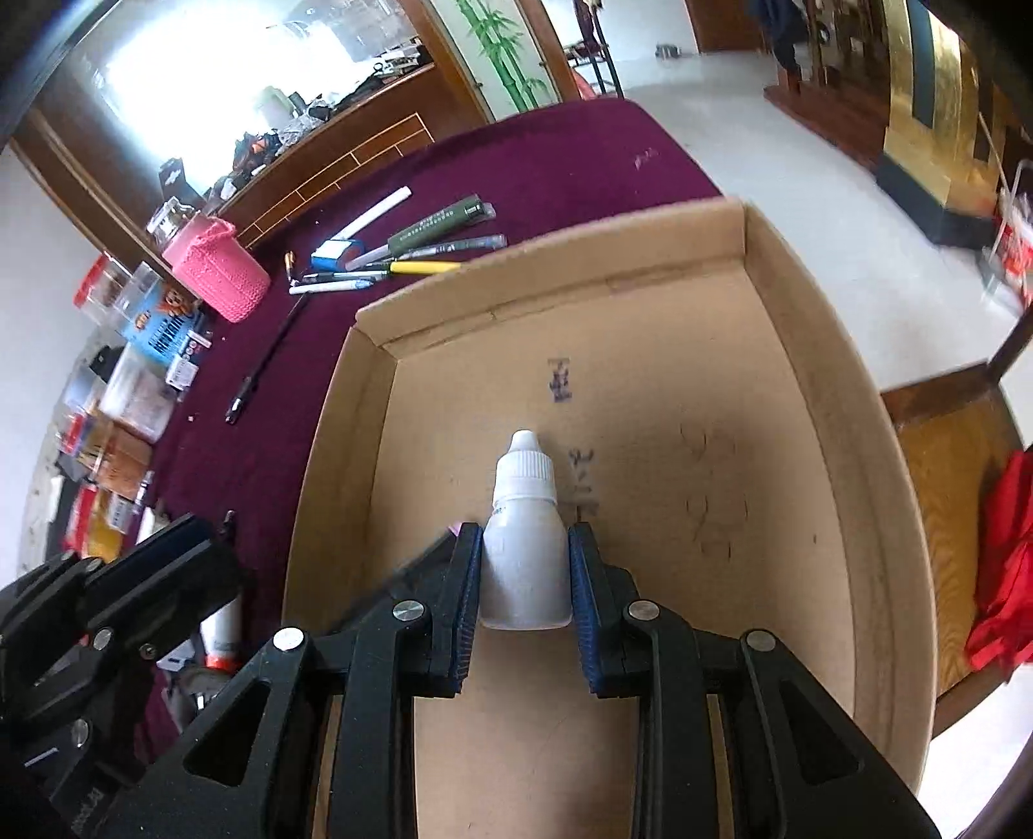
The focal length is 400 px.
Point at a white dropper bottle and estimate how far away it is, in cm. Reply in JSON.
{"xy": [527, 543], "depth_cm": 10.4}
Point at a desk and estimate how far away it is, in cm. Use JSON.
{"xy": [549, 168], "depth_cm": 27.0}
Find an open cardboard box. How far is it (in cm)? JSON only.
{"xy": [833, 414], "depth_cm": 9.7}
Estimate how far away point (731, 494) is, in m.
0.116
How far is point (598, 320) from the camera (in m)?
0.170
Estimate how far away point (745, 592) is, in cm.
10.0
